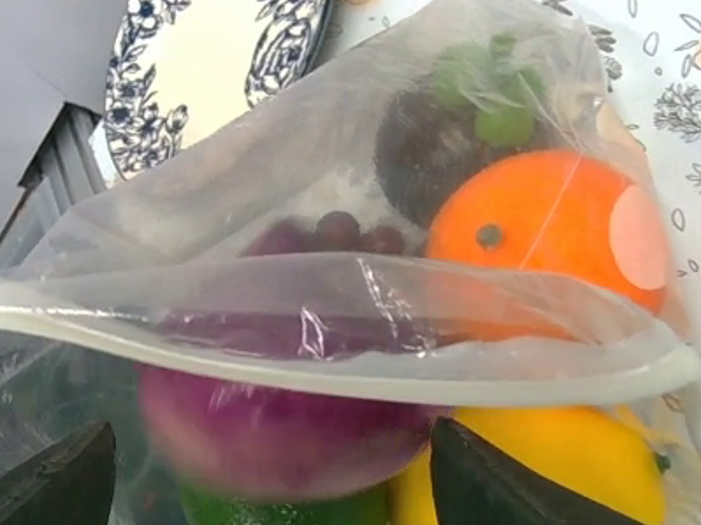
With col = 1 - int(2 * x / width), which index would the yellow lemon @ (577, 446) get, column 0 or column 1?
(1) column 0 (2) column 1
(1)
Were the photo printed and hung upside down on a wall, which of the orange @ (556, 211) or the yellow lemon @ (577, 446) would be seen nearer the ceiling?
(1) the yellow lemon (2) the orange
(1)
